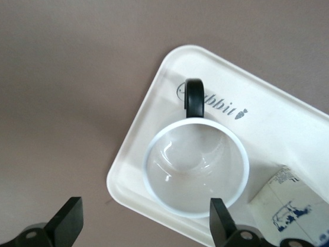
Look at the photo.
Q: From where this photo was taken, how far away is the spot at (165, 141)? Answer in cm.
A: 28.4
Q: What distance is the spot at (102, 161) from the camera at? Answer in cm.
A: 30.4
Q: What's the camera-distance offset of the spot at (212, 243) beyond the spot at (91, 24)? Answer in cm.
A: 4.6
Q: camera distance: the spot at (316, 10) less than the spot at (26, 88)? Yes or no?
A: Yes
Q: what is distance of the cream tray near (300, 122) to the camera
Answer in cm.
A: 27.3
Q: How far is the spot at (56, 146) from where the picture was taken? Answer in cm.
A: 30.3
